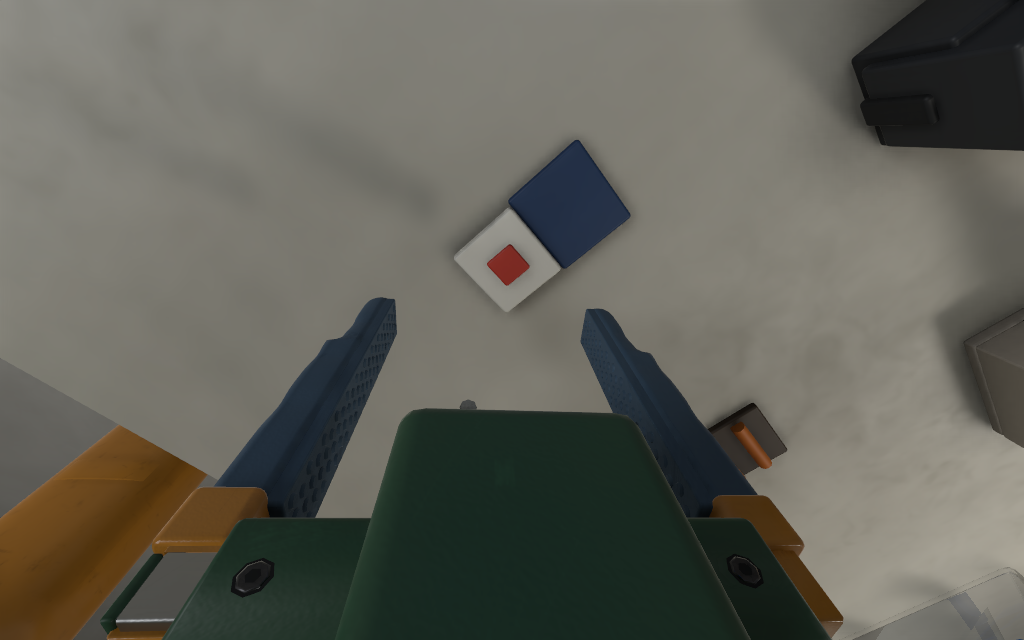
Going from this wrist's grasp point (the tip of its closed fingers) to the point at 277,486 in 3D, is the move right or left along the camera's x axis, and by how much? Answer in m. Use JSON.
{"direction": "left", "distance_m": 0.036}

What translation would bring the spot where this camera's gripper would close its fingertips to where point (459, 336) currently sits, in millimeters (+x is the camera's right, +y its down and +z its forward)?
(-25, 10, 78)

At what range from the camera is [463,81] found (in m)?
0.19

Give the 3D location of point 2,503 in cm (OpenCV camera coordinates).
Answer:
(-169.0, 60.9, 127.9)

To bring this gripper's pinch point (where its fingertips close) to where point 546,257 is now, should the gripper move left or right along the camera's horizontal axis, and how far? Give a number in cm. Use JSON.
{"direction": "right", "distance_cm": 2.8}

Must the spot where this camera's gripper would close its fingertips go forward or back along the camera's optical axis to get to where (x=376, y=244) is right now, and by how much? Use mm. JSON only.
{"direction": "forward", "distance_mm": 50}

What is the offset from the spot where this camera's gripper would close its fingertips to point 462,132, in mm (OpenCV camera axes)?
(-16, -96, 28)

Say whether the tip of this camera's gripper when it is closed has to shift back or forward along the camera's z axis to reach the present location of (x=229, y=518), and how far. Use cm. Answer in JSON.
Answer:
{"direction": "back", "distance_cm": 10.4}

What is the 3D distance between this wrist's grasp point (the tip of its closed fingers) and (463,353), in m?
0.09

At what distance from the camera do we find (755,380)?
0.28 m

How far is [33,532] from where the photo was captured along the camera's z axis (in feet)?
1.29

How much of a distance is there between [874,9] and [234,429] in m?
0.44

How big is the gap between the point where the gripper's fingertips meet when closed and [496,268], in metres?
0.06

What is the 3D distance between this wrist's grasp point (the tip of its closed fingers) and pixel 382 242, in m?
0.09

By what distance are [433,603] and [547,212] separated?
7.89 inches

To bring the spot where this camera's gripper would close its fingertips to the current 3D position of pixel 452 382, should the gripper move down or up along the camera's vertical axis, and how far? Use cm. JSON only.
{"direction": "down", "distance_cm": 4.2}

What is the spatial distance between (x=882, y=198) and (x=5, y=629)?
28.70 inches

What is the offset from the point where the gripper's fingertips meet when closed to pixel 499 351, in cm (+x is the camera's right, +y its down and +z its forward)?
(0.1, 2.0, 8.5)

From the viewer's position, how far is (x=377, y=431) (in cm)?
27.6

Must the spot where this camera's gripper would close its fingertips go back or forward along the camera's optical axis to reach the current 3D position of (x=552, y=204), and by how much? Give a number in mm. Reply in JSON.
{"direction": "forward", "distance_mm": 41}
